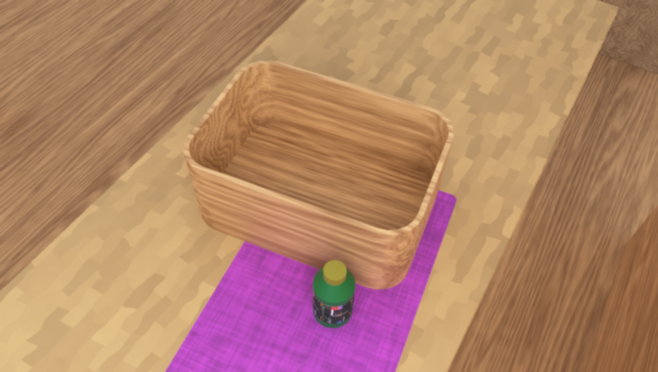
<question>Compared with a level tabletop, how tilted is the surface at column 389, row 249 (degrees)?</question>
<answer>Approx. 90°</answer>
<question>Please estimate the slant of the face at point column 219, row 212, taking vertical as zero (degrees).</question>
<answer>Approx. 0°</answer>
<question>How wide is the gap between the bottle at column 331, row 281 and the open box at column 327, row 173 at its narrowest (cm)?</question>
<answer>Approx. 2.4 cm</answer>
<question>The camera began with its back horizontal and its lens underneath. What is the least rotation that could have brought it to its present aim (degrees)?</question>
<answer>Approx. 38°</answer>
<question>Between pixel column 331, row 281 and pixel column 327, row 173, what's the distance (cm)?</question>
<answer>Approx. 28.2 cm</answer>
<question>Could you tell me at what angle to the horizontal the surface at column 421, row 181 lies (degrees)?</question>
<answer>Approx. 0°</answer>
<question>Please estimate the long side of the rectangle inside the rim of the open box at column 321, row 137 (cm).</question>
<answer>Approx. 33.9 cm</answer>
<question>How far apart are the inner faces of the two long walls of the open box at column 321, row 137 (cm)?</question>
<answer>Approx. 23.2 cm</answer>
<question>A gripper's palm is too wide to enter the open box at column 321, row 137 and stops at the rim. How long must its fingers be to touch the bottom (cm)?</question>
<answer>Approx. 14.2 cm</answer>
